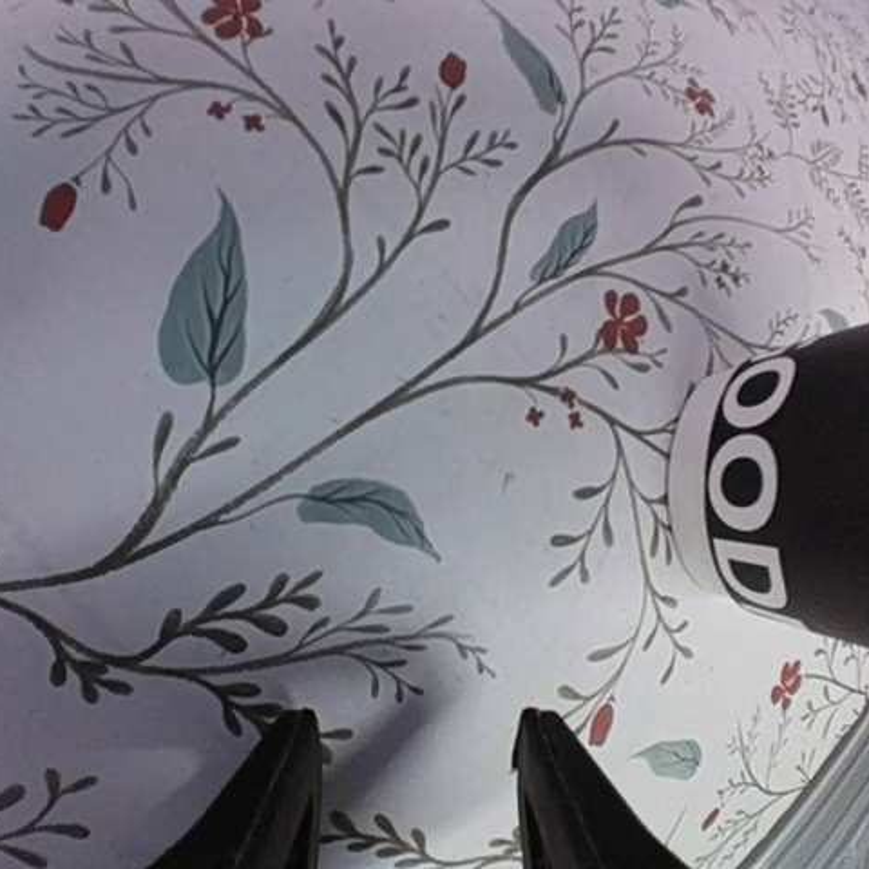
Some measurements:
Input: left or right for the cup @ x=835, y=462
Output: Should be right.
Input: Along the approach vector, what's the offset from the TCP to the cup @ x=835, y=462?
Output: 19mm in the pointing direction.
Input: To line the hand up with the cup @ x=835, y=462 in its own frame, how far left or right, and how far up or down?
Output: The gripper should go 73mm to the right and 41mm up.
